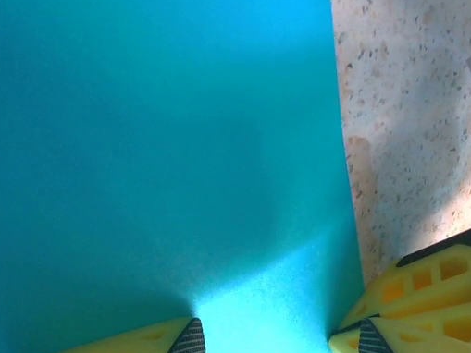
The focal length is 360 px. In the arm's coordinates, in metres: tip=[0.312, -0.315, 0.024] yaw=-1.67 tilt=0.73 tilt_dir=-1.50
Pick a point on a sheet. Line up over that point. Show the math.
Sheet: pixel (164, 164)
Going straight down, the gripper lands at: (246, 306)
Gap right in the image ≈ -0.020 m
Gap up in the image ≈ 0.046 m
Image right, in the arm's axes = (cos(yaw), sin(yaw)) = (cos(-1.67), sin(-1.67)) = (-0.099, -0.995)
Image up, in the arm's axes = (-sin(yaw), cos(yaw)) = (0.995, -0.099)
Move = gap right · image right + gap up · image up = -0.020 · (-0.099, -0.995) + 0.046 · (0.995, -0.099) = (0.048, 0.015) m
Goal = tip + move = (0.312, -0.315) + (0.048, 0.015) = (0.360, -0.300) m
Length of the move = √(0.048² + 0.015²) = 0.050 m
Lined up before the move (within 0.02 m)? 0.050 ≥ 0.02, so no
